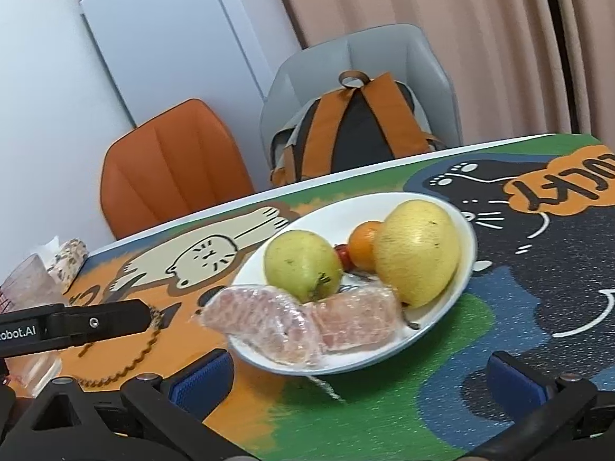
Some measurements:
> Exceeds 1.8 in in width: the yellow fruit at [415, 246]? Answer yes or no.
yes
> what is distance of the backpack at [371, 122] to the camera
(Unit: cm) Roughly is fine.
75 cm
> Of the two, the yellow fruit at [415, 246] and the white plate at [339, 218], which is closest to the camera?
the yellow fruit
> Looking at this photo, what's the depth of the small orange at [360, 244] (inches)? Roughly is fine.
12 in
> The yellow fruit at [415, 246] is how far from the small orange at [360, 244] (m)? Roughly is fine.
0.07 m
